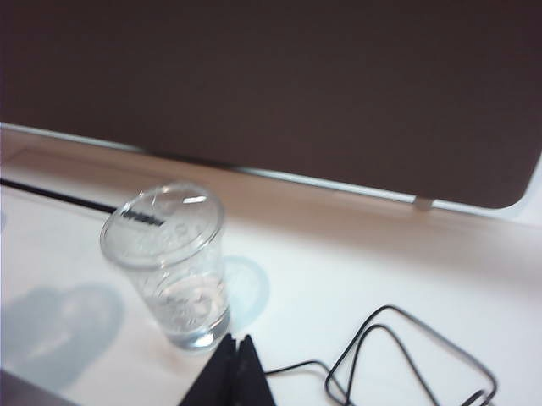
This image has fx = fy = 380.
Question: For a two-finger grasp, how wide is the cup located at [163, 237]? Use mm. No need to be exact. Format: JSON
Answer: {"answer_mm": 79}

Question: In this picture, how far from the camera is the cup located at [163, 237]? Use mm. No need to be exact. Format: JSON
Answer: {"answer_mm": 291}

Question: Could you tell me how long the cup located at [163, 237] is in the real world? Use mm. No need to be exact. Format: JSON
Answer: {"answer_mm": 142}

